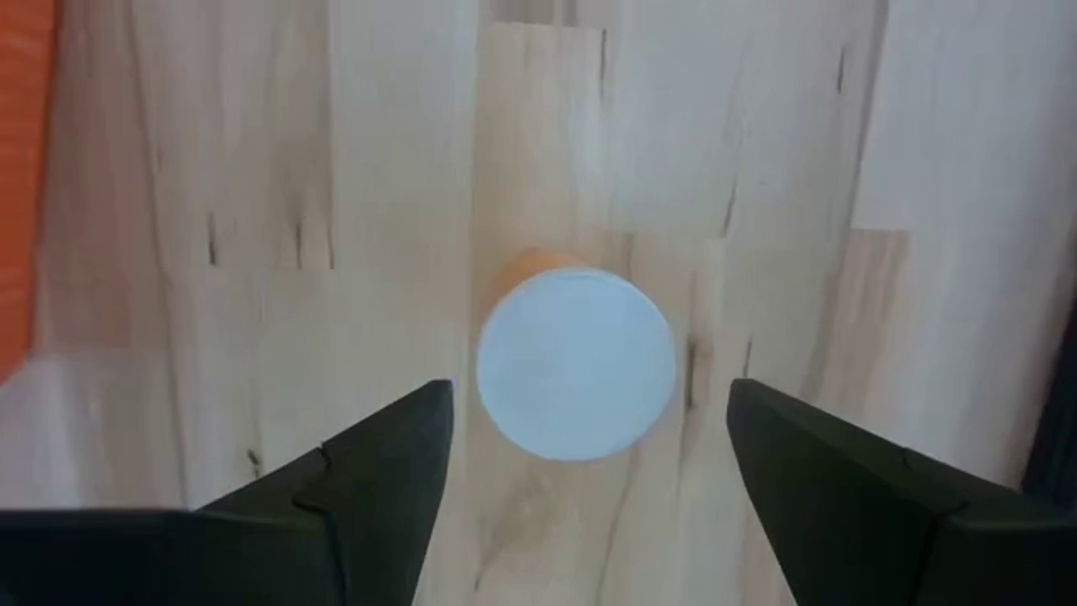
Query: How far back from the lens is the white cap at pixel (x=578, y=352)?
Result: 12.0 centimetres
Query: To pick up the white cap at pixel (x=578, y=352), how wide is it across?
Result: 4.4 centimetres
